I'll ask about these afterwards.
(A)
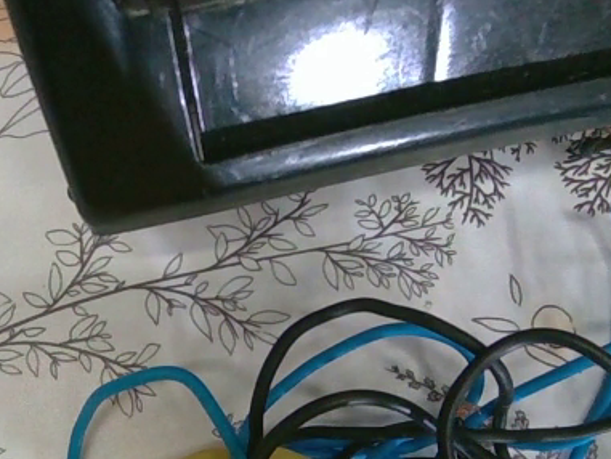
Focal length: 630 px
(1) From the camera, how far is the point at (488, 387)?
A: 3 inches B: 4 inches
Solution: B: 4 inches
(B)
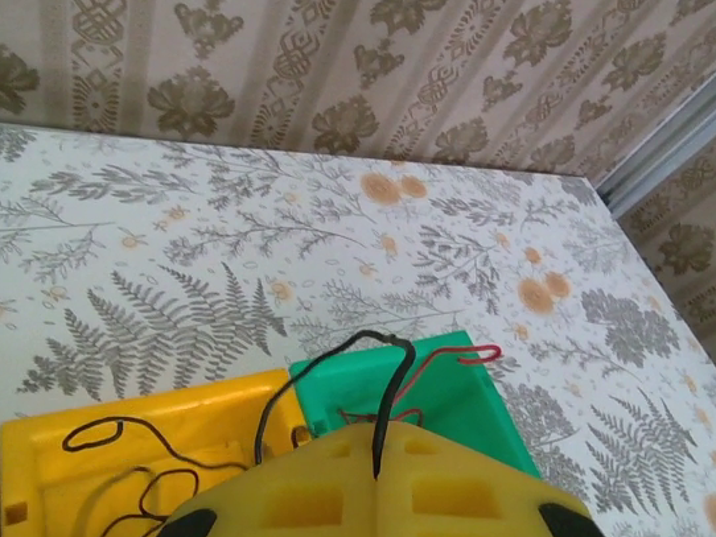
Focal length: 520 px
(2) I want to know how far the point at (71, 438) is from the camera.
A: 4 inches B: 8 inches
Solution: B: 8 inches
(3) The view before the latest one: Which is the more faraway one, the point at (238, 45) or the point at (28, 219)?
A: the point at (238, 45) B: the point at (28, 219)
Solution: B: the point at (28, 219)
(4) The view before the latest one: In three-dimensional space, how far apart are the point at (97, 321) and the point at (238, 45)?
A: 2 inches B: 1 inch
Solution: A: 2 inches
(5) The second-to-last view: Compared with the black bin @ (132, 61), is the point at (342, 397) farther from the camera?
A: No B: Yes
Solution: B: Yes
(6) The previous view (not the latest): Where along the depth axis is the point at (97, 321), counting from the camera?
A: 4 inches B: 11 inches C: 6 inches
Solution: A: 4 inches
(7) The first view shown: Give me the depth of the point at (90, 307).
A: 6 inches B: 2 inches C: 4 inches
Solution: C: 4 inches
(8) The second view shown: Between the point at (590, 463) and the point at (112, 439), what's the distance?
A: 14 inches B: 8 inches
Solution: A: 14 inches
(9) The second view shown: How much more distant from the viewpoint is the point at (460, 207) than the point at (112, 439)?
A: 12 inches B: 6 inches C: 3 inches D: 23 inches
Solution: A: 12 inches
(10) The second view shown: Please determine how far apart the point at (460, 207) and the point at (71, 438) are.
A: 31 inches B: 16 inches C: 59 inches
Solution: B: 16 inches
